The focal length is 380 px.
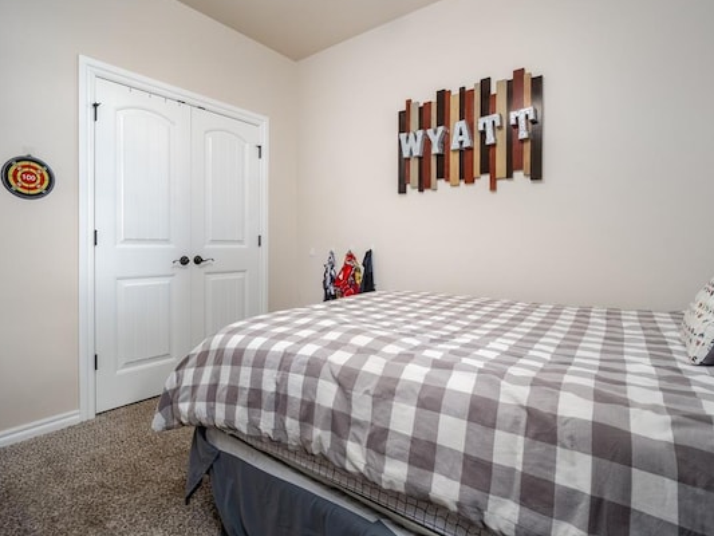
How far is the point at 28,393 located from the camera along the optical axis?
207 cm

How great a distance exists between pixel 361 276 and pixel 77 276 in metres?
1.92

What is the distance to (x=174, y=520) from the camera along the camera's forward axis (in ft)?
4.72

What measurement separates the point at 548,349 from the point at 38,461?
7.61ft

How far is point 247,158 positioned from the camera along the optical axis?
318 cm

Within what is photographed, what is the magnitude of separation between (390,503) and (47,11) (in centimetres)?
292

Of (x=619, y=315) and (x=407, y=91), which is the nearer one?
(x=619, y=315)

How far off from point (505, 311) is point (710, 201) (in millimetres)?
1178

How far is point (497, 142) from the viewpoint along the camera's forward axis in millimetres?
2468

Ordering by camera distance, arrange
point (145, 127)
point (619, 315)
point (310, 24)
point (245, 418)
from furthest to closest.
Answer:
point (310, 24) → point (145, 127) → point (619, 315) → point (245, 418)

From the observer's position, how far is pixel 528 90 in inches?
92.9

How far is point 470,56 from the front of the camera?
2.61m

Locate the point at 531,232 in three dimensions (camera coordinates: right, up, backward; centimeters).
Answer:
(109, 22, -241)

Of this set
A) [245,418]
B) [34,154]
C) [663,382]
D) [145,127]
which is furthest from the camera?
[145,127]

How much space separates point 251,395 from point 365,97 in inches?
106

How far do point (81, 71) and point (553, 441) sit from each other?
113 inches

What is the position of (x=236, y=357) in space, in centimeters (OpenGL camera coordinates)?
(-39, -29, -124)

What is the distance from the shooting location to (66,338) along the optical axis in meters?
2.21

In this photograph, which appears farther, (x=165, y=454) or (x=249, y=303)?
(x=249, y=303)

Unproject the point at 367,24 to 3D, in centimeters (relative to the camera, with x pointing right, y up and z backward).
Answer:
(8, 192, -302)

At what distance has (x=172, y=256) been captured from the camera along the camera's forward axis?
2.70m

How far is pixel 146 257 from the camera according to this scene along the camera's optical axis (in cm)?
256
